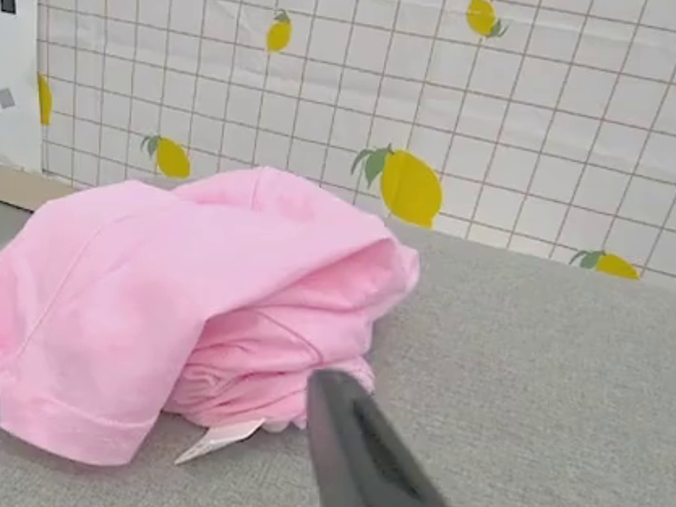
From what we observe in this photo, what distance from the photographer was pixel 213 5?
1.04m

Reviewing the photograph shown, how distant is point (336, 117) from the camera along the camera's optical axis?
1055 millimetres

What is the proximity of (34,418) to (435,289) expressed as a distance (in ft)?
0.80

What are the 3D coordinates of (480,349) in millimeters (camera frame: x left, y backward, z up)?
(-65, -405, -46)

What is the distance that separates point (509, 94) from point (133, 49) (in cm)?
48.4

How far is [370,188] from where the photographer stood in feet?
3.52

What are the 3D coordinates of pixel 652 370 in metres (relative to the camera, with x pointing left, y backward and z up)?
(-0.143, -0.416, -0.056)

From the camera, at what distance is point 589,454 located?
34.3 centimetres

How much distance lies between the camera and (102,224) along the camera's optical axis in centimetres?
30.7

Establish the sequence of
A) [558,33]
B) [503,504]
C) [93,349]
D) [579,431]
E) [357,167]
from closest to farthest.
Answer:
[93,349] < [503,504] < [579,431] < [558,33] < [357,167]

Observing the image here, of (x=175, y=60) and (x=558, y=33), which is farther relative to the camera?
(x=175, y=60)

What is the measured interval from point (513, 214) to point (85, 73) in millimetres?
607

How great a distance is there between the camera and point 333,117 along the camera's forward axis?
1.06 meters

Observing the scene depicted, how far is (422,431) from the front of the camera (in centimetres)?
33.4

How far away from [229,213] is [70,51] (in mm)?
923

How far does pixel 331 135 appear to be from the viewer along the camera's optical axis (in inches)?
41.96

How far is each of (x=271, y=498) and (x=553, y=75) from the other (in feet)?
2.58

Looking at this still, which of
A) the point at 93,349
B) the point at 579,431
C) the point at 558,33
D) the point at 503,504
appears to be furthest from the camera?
the point at 558,33

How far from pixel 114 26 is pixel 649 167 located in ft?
2.22

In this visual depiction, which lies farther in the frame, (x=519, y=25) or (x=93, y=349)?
(x=519, y=25)

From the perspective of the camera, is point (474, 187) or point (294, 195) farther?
point (474, 187)

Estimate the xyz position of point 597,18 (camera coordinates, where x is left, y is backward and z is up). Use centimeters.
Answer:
(-25.6, -94.4, 24.0)

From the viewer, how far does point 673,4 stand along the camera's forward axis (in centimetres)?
92.2
